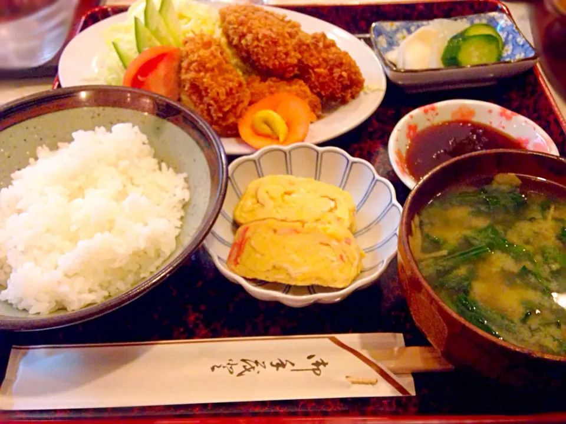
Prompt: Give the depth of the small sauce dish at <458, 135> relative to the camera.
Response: The depth is 343 millimetres.

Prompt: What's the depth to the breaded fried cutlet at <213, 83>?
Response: I'd say 342 millimetres.

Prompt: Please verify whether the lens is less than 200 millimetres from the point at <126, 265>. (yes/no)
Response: no

